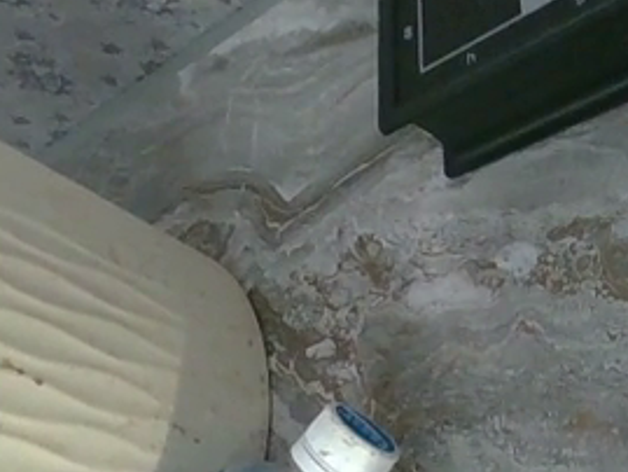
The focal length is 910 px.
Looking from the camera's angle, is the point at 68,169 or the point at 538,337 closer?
the point at 538,337

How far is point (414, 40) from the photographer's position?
0.34m

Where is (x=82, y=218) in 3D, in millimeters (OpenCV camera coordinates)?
(-90, -7, 352)

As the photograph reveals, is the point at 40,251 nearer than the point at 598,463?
No

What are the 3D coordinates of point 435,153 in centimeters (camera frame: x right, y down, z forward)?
(4.8, -3.2, 37.3)

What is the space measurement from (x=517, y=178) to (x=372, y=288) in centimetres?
7.2

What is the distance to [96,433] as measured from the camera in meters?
0.31

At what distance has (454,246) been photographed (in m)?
0.35

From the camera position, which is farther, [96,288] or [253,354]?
[253,354]

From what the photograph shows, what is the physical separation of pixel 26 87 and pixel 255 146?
0.25 m

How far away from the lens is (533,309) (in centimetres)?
31.2

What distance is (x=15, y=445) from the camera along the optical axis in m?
0.29

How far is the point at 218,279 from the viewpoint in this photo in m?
0.41

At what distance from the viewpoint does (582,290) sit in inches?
11.88

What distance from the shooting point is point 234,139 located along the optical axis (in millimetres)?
483

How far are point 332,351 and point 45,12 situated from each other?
1.056 ft

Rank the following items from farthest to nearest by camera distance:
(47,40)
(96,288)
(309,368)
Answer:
(47,40), (309,368), (96,288)

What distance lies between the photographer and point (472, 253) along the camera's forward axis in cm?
34.1

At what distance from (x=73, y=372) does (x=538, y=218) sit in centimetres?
16.9

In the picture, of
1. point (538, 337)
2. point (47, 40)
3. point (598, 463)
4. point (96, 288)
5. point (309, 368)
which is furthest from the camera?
point (47, 40)

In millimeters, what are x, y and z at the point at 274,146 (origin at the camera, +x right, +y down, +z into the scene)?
(-20, -43, 455)

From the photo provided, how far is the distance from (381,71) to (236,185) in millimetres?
140

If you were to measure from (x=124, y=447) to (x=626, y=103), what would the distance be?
8.19 inches
